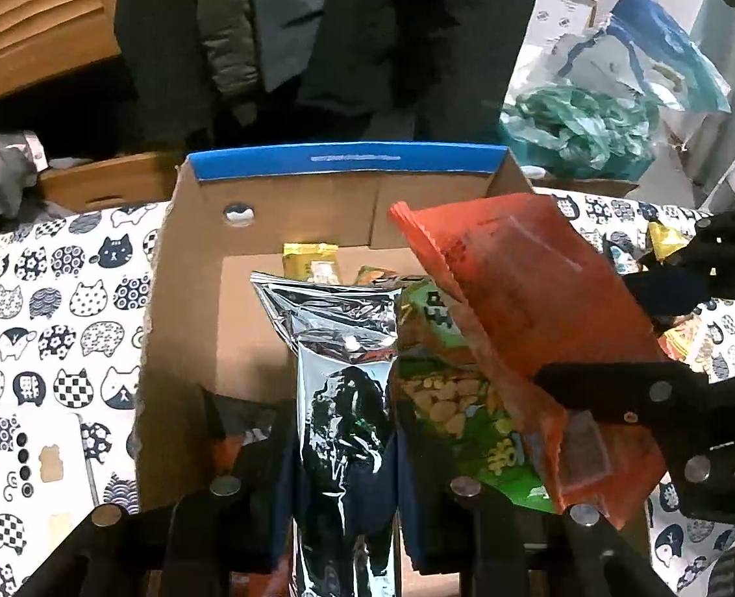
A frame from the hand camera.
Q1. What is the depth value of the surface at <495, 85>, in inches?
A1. 15.9in.

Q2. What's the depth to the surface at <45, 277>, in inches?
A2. 11.5in.

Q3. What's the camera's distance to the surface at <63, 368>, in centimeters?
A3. 25.6cm.

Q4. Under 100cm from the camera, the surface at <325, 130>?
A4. Yep.

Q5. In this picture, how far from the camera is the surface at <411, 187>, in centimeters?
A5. 28.4cm.

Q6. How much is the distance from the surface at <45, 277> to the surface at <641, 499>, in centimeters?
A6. 46.0cm.

